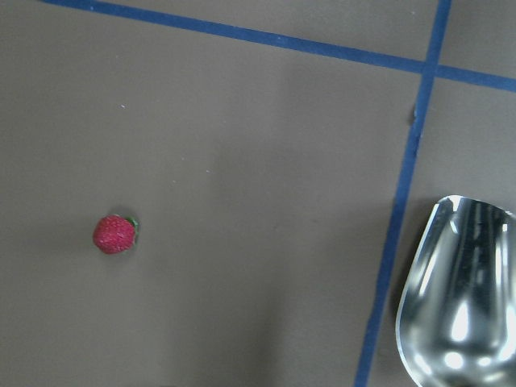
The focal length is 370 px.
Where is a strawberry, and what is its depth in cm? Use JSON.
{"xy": [114, 235], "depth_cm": 29.4}
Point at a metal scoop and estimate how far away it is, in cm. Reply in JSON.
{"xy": [459, 290], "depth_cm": 27.7}
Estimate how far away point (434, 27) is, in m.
0.297
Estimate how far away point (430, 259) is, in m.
0.283
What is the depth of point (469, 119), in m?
0.294
